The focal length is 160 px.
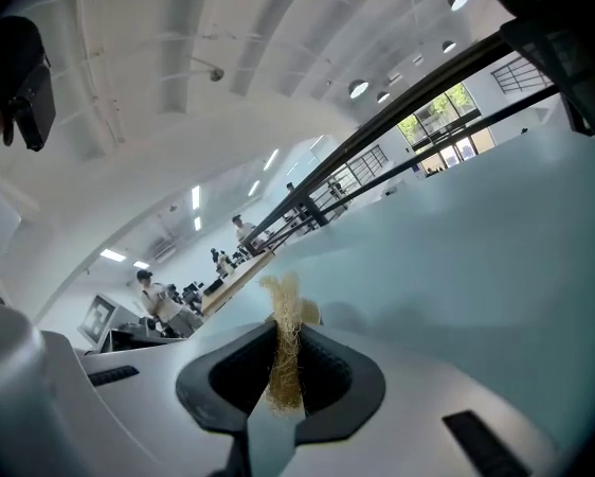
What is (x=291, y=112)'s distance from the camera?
364.7 cm

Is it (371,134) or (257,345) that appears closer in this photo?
(257,345)

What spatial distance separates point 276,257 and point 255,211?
5811 millimetres

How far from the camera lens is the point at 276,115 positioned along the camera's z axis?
3377 mm

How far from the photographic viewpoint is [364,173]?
5.02 meters

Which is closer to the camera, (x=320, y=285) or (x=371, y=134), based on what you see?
(x=320, y=285)

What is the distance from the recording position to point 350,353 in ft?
0.21

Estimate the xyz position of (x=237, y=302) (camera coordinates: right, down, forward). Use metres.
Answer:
(-0.262, 0.285, 0.647)

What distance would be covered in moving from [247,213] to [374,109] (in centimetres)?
636.8

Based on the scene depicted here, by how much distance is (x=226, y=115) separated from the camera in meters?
2.61

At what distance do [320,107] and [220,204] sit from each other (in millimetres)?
4782

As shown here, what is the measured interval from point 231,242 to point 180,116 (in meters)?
4.80

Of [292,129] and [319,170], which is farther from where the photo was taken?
[292,129]

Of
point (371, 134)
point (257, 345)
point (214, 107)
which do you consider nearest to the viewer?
point (257, 345)

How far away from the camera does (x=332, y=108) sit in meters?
4.59

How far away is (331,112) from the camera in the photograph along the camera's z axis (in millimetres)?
4562

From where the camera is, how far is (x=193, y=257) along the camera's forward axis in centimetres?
528.4

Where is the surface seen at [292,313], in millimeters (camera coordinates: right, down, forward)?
(-3, 49, 100)

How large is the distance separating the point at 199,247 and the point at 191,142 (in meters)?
4.22

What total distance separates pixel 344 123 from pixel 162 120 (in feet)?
18.21

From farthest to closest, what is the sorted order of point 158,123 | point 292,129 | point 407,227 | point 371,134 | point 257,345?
point 292,129, point 158,123, point 371,134, point 407,227, point 257,345

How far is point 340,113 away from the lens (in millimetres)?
4857

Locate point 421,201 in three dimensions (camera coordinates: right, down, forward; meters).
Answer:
(0.295, -0.087, 0.328)
